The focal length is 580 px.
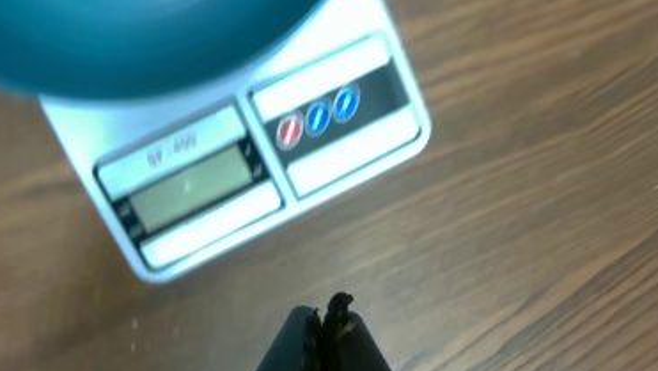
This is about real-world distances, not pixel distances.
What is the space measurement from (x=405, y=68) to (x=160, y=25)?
110 mm

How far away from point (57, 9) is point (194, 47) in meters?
0.055

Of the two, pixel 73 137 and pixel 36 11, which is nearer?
pixel 36 11

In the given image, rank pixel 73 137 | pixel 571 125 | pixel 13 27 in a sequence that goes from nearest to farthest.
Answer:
pixel 13 27 < pixel 73 137 < pixel 571 125

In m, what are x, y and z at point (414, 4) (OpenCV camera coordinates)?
(0.042, -0.090, 0.279)

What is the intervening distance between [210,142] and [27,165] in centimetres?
8.5

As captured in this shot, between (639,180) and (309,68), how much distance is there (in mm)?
196

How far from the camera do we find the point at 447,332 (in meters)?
0.309

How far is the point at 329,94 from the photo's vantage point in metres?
0.258

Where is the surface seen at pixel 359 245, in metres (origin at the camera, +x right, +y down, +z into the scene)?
(0.015, 0.030, 0.293)

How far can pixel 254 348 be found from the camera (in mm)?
291

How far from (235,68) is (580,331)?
0.253m

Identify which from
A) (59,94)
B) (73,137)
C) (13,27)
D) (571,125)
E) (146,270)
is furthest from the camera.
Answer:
(571,125)

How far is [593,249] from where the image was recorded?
1.039 feet

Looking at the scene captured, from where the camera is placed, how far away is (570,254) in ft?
1.032

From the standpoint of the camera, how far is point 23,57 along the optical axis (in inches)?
7.17

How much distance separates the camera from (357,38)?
0.255m

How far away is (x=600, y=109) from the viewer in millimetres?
305

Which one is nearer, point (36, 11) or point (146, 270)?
point (36, 11)

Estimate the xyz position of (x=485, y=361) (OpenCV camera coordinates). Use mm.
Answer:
(83, 93, 315)

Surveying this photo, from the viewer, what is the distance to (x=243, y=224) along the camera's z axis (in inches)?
10.43

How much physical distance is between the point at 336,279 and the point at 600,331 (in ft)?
0.505

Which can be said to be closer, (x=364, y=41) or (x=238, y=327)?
(x=364, y=41)
